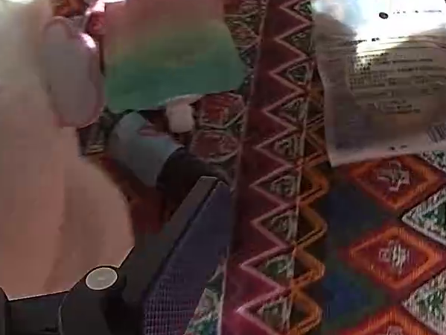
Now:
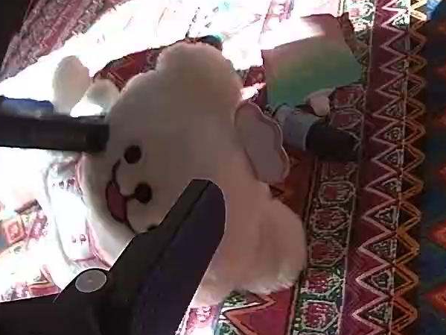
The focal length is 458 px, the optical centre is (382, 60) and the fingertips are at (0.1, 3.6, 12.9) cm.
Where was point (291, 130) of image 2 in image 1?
[138, 160]
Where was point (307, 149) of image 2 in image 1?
[159, 186]
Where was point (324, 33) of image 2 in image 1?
[197, 3]
